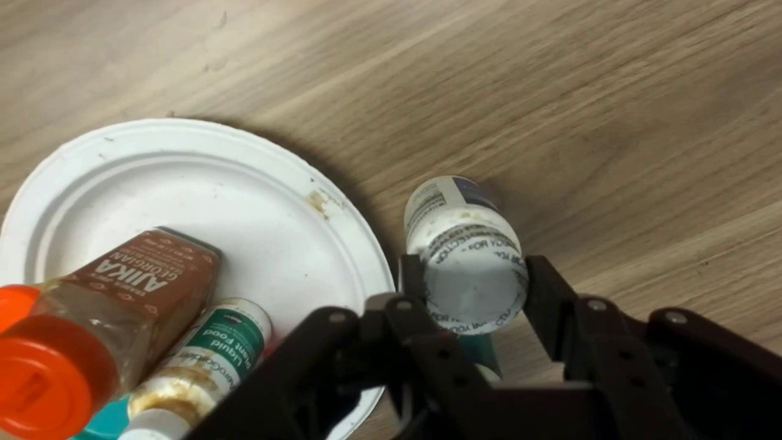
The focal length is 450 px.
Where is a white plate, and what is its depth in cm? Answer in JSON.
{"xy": [186, 175], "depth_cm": 23.4}
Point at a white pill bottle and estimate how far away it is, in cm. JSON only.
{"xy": [462, 239], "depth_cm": 15.6}
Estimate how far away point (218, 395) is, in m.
0.196
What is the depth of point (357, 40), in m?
0.215
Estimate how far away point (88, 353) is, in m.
0.158
